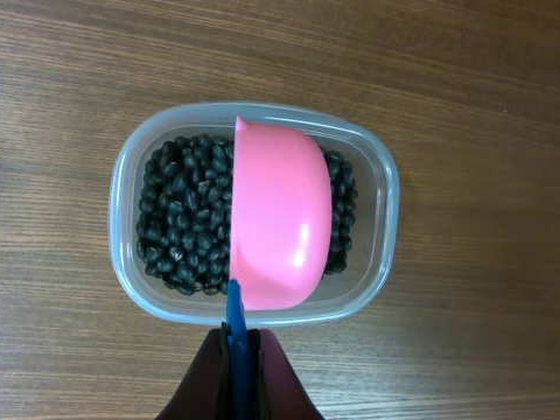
Question: For this image, determine the depth of point (373, 278).
Answer: 232 millimetres.

Question: What's the depth to point (520, 345)?
Answer: 375 millimetres.

Question: Depth to the pellets at pixel (174, 222), please.
Answer: 211 millimetres.

